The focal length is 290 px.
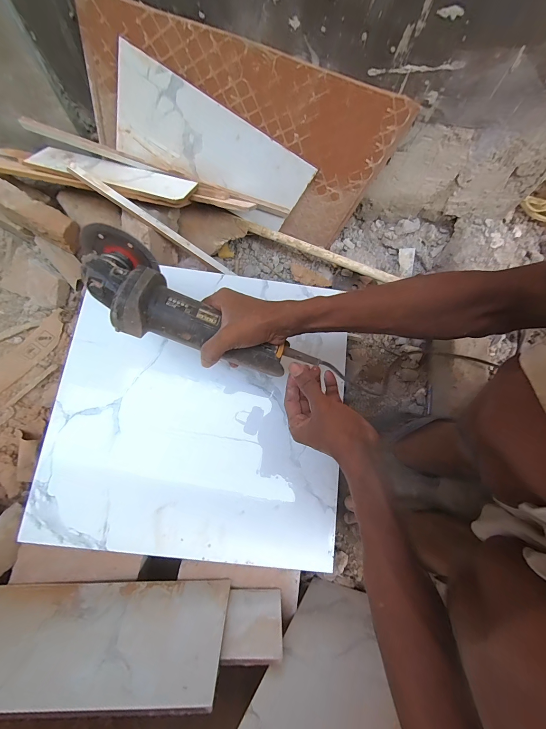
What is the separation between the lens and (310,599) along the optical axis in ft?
1.590

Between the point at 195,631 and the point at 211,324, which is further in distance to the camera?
the point at 195,631

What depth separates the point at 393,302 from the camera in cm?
33.1

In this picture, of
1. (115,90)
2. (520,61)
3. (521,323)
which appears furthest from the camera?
(115,90)

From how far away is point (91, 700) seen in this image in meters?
0.311

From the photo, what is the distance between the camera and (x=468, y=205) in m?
0.589

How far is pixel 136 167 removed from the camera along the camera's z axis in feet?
1.759

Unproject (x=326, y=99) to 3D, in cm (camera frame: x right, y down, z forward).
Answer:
(8.1, -39.8, 44.0)

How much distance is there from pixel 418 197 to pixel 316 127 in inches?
10.15

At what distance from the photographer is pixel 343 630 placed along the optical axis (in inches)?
16.59

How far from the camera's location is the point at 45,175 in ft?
1.741

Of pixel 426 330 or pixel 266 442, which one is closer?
pixel 426 330

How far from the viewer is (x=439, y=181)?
554 millimetres

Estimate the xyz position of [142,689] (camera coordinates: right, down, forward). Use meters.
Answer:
(-0.142, 0.355, 0.320)

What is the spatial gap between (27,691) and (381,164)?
862 millimetres

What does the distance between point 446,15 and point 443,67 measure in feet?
0.180

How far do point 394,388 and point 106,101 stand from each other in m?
0.728

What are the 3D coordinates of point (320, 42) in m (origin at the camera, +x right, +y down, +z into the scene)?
(0.064, -0.433, 0.394)

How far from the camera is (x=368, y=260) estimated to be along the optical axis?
64.9cm

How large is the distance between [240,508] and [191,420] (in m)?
0.166

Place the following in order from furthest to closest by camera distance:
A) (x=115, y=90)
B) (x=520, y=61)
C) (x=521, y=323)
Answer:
(x=115, y=90) > (x=520, y=61) > (x=521, y=323)

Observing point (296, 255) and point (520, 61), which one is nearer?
point (520, 61)

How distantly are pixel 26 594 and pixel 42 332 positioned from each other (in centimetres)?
46.8
